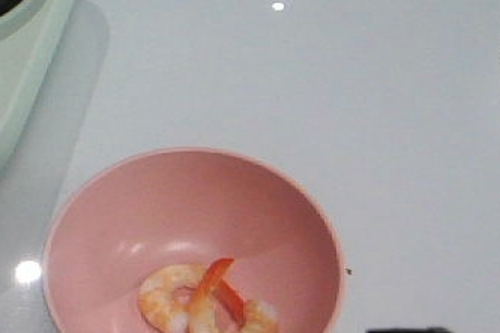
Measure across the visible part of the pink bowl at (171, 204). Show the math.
True size: about 13.1 cm
Opposite edges: (44, 276), (343, 276)
Size in the image = 343 - 44 = 299 px
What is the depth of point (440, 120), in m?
0.461
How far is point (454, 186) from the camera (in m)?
0.427
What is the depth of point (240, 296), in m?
0.364
